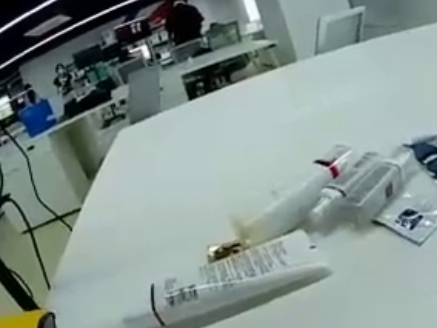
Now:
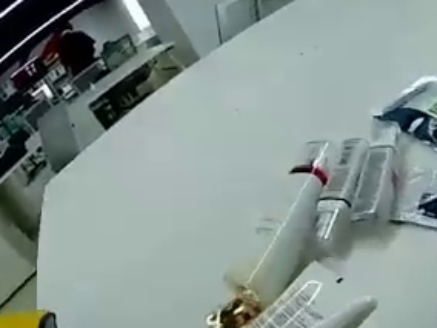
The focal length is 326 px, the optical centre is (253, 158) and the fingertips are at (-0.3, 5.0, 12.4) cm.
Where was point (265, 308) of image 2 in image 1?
[249, 248]
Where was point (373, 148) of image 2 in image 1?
[382, 163]
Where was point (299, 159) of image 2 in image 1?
[324, 155]
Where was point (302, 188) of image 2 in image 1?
[315, 175]
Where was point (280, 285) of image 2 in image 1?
[269, 237]
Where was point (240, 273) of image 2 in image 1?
[241, 216]
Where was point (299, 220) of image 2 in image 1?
[303, 197]
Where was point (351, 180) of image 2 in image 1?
[354, 180]
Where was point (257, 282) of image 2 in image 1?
[252, 229]
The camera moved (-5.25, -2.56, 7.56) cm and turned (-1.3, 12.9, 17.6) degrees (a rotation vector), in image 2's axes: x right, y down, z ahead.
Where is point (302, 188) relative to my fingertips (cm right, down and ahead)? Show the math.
Same point in image 1: (315, 175)
Lens distortion: small
Without the rotation = (315, 175) rotated by (1.3, -12.9, -17.6) degrees = (243, 159)
Parallax in x = 243 - 302 = -59 px
Pixels from centre = 243 - 253 = -10 px
Depth = (focal length · move right - pixels from centre · move ahead) / parallax = (326 · (-5.25) - (-10) · 7.56) / (-59) = (-1711.5 - (-75.6)) / (-59) = -1635.9 / (-59) = 27.7 cm
Right of the camera = (x - centre x) · depth / focal length = (302 - 253) · 27.7 / 326 = 4.2 cm
Down from the camera = (y - centre y) · depth / focal length = (188 - 158) · 27.7 / 326 = 2.5 cm
From the fingertips = (right, down, depth) - fingertips = (4.2, 2.5, 27.7) - (-0.3, 5.0, 12.4) = (4.5, -2.5, 15.3) cm
If I closed now, would that point be between the fingertips? no
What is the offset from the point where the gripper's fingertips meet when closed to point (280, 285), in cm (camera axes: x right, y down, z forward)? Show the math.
Same point in image 1: (269, 237)
Lens distortion: small
Without the rotation = (269, 237) rotated by (1.3, -12.9, -17.6) degrees = (219, 232)
Parallax in x = 219 - 280 = -61 px
Pixels from centre = 219 - 253 = -34 px
Depth = (focal length · move right - pixels from centre · move ahead) / parallax = (326 · (-5.25) - (-34) · 7.56) / (-61) = (-1711.5 - (-257.04)) / (-61) = -1454.46 / (-61) = 23.8 cm
Right of the camera ≈ 2.1 cm
Down from the camera ≈ 9.8 cm
From the fingertips = (right, down, depth) - fingertips = (2.1, 9.8, 23.8) - (-0.3, 5.0, 12.4) = (2.4, 4.8, 11.4) cm
If I closed now, would that point be between the fingertips? no
